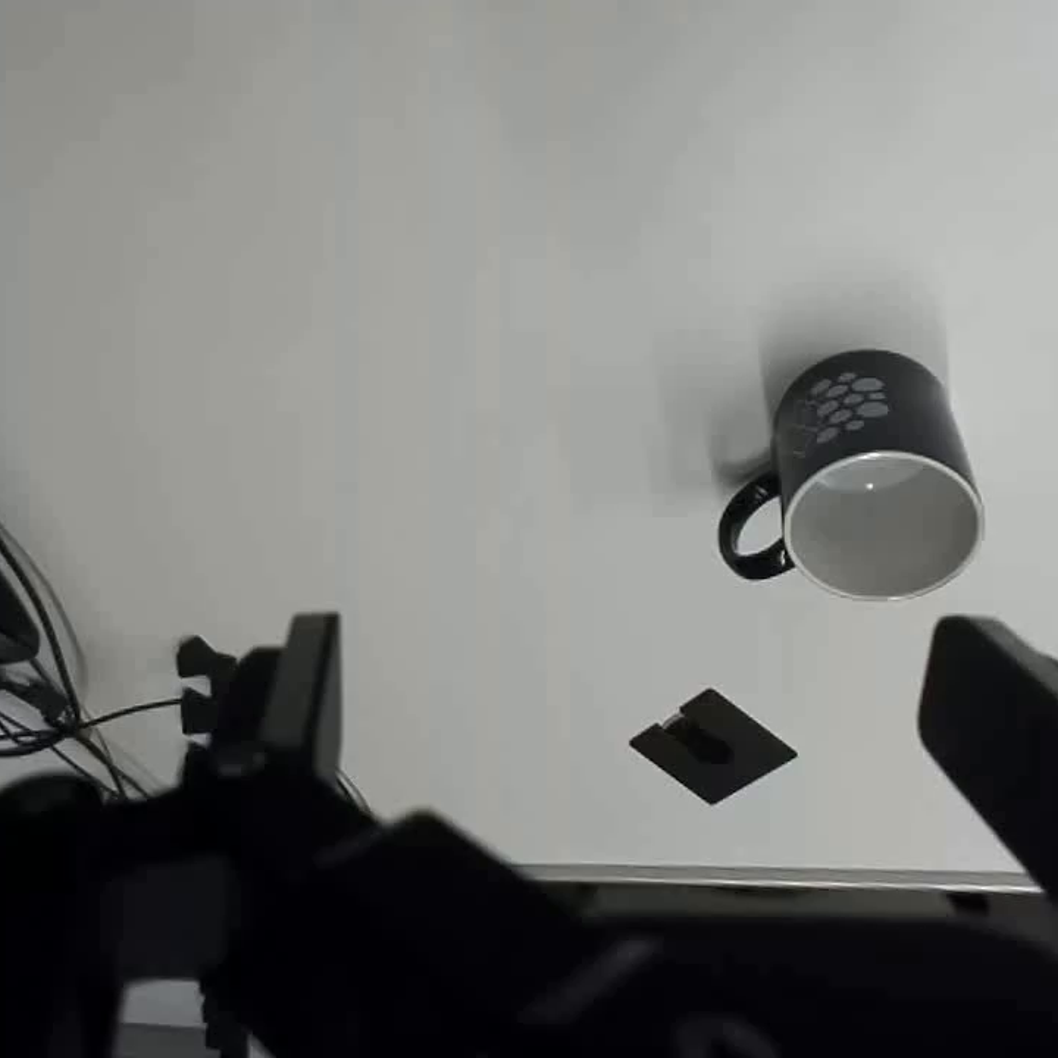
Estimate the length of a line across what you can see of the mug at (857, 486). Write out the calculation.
Actual size ≈ 11.9 cm
Edge pixels: (838, 594), (883, 351)
Size in the image = √((883 − 838)² + (594 − 351)²) = 247 px
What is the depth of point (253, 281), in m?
0.596
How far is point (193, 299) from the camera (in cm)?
61.2
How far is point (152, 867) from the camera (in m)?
0.109
